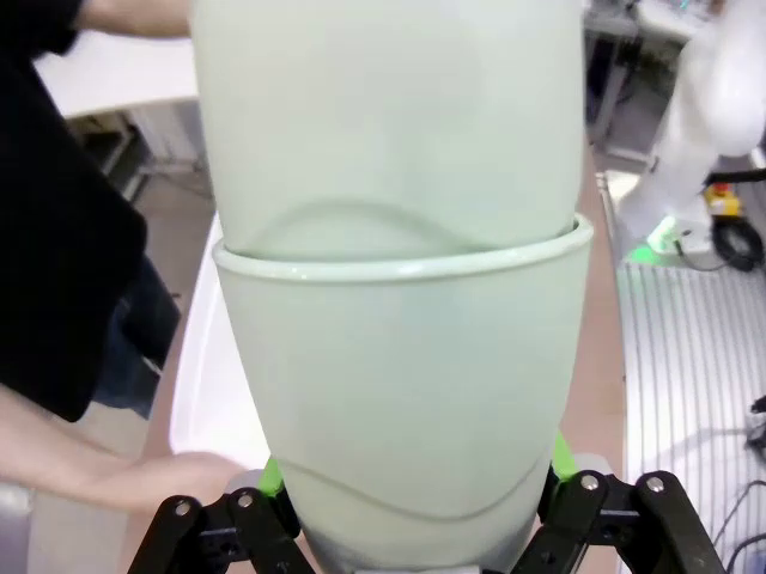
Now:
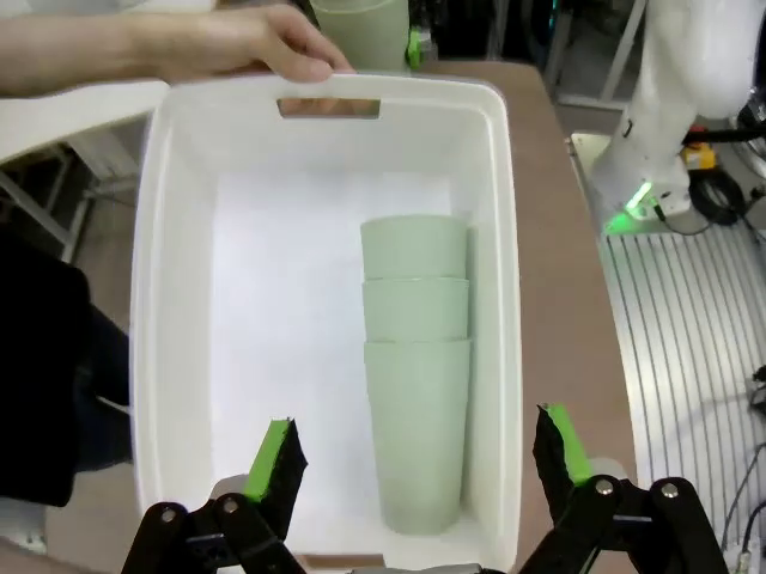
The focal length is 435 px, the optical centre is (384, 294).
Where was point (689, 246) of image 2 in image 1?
[705, 284]
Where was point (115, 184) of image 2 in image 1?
[170, 165]
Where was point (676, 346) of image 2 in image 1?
[680, 373]
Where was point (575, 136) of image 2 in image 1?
[608, 173]
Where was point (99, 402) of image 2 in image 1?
[132, 337]
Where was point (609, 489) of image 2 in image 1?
on the gripper
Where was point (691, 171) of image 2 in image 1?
[714, 216]
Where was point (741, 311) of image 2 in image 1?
[748, 352]
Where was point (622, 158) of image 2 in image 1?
[648, 193]
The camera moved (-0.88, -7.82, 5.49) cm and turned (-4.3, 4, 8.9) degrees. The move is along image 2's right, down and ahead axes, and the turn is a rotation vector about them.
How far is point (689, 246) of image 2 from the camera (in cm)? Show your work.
Same point in image 1: (705, 284)
Lens distortion: too large to triangulate
Depth ≈ 70.1 cm
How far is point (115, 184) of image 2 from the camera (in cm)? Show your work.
Same point in image 1: (170, 165)
Lens distortion: too large to triangulate
Depth ≈ 185.7 cm
